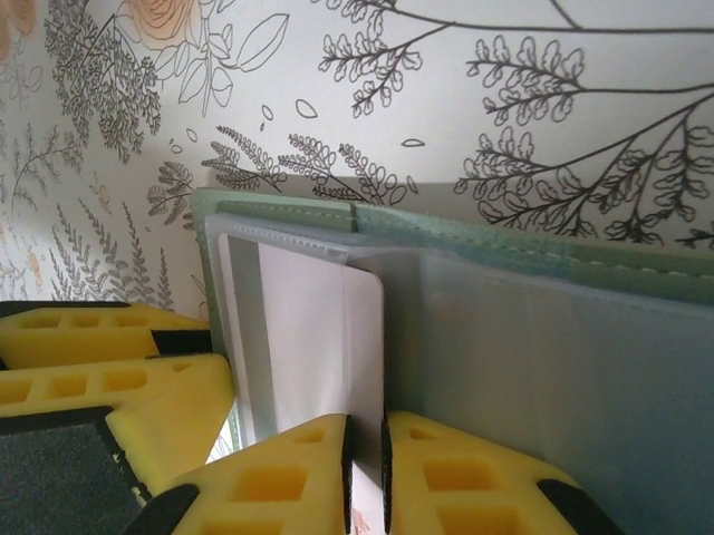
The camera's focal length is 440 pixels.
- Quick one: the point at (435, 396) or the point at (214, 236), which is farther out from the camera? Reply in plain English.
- The more distant is the point at (214, 236).
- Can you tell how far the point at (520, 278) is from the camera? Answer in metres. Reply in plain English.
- It's roughly 0.069 meters from the lens.
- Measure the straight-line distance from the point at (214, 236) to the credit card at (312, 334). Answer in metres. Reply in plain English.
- About 0.041 meters apart.
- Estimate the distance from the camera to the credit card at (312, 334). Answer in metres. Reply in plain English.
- Roughly 0.098 meters.
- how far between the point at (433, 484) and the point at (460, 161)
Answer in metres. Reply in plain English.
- Roughly 0.056 meters in a straight line.
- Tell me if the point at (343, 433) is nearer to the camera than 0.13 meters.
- Yep
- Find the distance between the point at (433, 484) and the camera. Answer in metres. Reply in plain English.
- I'd estimate 0.072 meters.
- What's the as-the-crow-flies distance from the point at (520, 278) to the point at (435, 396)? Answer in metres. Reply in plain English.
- Roughly 0.030 meters in a straight line.
